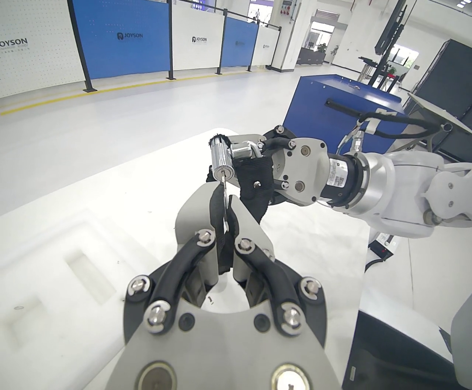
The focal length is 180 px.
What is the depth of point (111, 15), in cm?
197.9
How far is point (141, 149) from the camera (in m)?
1.584
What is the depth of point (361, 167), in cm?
18.8
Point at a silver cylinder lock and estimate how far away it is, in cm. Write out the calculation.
Location: (221, 157)
Opposite edges: (211, 159), (232, 156)
Apparent size = √((232 − 211)² + (159 − 156)²) = 21 px
Actual size ≈ 1.7 cm
Distance = focal length × actual size / apparent size = 180 × 1.7 / 21 = 14.6 cm
